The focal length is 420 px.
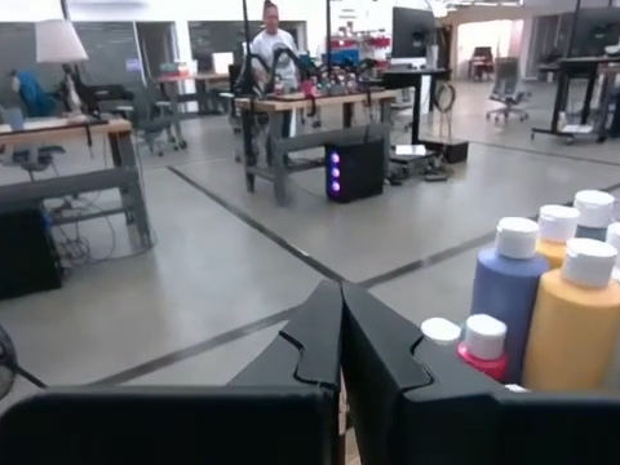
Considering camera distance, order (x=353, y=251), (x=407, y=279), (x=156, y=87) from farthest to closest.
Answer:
(x=156, y=87) > (x=353, y=251) > (x=407, y=279)

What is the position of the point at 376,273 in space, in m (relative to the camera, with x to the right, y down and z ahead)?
(0.386, 0.237, 2.452)

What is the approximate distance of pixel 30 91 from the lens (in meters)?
3.90

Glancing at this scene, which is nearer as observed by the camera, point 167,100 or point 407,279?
point 407,279

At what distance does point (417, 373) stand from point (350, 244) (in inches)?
109.73

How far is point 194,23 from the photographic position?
5.50 meters

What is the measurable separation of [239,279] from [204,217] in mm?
1176

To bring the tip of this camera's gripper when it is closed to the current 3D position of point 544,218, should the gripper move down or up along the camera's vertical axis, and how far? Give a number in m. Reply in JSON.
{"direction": "up", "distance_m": 0.031}

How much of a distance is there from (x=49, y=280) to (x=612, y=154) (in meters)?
5.16

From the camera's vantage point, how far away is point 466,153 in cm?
461.6

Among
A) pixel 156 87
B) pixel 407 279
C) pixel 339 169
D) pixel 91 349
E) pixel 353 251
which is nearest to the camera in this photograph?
pixel 91 349

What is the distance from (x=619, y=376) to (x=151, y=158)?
5.75m

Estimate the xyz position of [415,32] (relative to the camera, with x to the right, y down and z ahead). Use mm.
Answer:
(1021, -1942, 4086)

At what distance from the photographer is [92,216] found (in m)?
2.70

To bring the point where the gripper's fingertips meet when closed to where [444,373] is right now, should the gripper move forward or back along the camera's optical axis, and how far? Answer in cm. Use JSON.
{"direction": "back", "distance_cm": 4.7}

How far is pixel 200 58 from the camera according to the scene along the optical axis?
5670 millimetres

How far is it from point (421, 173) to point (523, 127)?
236.1cm

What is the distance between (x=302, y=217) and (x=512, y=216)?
1585 millimetres

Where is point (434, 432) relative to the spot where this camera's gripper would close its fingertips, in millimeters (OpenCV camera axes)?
(7, 3, -61)

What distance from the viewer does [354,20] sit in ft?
17.00

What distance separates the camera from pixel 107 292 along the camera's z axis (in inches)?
91.52

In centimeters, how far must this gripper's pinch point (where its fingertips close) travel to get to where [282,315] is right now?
198.8

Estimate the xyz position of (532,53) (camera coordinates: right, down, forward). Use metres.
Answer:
(3.048, -2.450, 5.765)

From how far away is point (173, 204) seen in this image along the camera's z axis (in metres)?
3.73

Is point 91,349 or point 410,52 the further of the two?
point 410,52

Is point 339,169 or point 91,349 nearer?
point 91,349

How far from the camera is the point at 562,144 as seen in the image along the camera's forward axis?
4.93m
